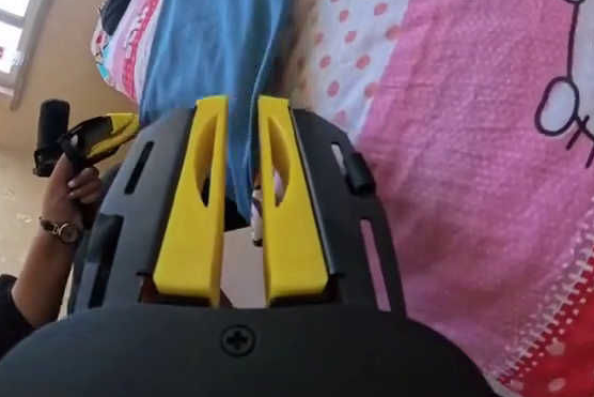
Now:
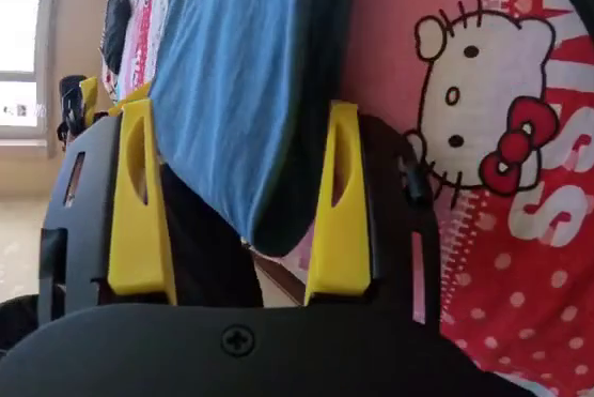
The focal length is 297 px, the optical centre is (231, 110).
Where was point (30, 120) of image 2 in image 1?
[4, 64]
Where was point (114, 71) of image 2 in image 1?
[109, 32]
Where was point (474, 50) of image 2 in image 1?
out of view
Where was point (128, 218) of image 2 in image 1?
moved
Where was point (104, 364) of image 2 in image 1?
on the gripper
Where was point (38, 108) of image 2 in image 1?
[16, 55]
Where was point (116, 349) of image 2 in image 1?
on the gripper
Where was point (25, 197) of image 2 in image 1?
out of view
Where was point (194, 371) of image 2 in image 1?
on the gripper
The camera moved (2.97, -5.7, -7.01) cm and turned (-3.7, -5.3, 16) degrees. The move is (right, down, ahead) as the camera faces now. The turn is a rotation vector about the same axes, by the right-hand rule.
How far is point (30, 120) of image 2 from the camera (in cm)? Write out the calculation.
Match in image 1: (4, 64)
Lens distortion: too large to triangulate
Estimated depth ≈ 149.7 cm
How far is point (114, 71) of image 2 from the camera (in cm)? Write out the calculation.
Match in image 1: (109, 32)
Lens distortion: too large to triangulate
Estimated depth ≈ 84.9 cm
